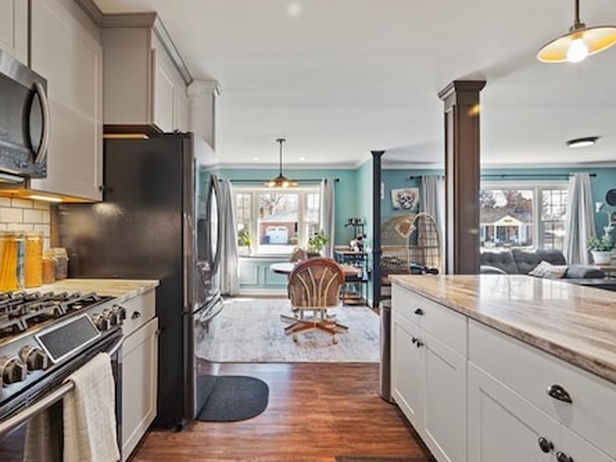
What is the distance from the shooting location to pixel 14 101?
1292 millimetres

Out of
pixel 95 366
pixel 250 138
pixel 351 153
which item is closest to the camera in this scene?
pixel 95 366

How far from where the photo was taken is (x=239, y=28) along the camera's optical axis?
7.04 feet

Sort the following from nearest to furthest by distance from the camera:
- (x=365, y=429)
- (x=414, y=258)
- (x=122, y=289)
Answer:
(x=122, y=289) < (x=365, y=429) < (x=414, y=258)

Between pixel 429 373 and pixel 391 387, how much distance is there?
73 centimetres

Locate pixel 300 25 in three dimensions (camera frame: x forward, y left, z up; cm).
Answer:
(214, 5, 115)

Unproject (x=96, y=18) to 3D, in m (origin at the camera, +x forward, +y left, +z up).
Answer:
(1.98, 1.17, 1.17)

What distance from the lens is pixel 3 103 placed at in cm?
124

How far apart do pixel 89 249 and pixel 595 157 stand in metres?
8.07

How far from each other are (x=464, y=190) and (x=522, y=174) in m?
5.51

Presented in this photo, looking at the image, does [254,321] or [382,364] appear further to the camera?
[254,321]

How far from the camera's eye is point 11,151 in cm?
127

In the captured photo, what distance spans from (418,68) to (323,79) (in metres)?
0.67

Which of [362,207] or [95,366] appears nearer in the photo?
[95,366]

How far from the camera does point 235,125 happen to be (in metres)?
4.32

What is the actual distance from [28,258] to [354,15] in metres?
2.07

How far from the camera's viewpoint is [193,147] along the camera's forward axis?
2.19m

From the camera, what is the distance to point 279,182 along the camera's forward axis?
17.2 ft

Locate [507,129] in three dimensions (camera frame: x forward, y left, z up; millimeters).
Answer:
(4874, -2364, 1225)

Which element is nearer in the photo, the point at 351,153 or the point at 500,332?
the point at 500,332

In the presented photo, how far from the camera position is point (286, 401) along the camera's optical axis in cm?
266

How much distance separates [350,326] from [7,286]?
3.89m

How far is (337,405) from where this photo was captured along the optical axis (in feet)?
8.62
